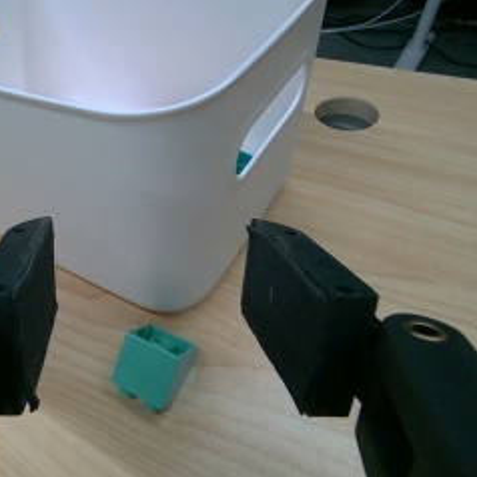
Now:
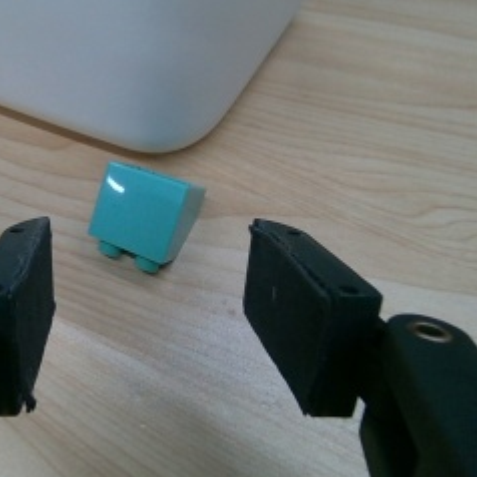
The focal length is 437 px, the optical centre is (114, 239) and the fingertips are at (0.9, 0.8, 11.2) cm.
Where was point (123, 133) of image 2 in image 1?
[137, 290]
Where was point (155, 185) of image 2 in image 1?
[162, 339]
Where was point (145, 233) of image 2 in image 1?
[153, 378]
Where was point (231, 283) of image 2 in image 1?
[214, 424]
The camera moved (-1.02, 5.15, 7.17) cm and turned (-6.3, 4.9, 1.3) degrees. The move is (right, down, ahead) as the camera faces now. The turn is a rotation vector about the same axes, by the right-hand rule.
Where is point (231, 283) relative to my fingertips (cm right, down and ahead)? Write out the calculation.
Same point in image 1: (214, 424)
Lens distortion: small
Corrected for the turn = (214, 424) rotated by (6.3, -4.9, -1.3) degrees = (176, 366)
Disparity in y = 366 − 283 = 83 px
Pixels from centre = 366 − 239 = 127 px
Depth = (focal length × move down − pixels from centre × move ahead) ÷ disparity = (437 × 5.15 − 127 × 7.17) ÷ 83 = (2250.55 − 910.59) ÷ 83 = 1339.96 ÷ 83 = 16.1 cm
Right of the camera = (x − centre x) × depth ÷ focal length = (231 − 114) × 16.1 ÷ 437 = 4.3 cm
Down from the camera = (y − centre y) × depth ÷ focal length = (283 − 239) × 16.1 ÷ 437 = 1.6 cm
Offset = (right, down, depth) − fingertips = (4.3, 1.6, 16.1) − (0.9, 0.8, 11.2) = (3.4, 0.8, 4.9) cm
Would closing now pinch that exact spot? no
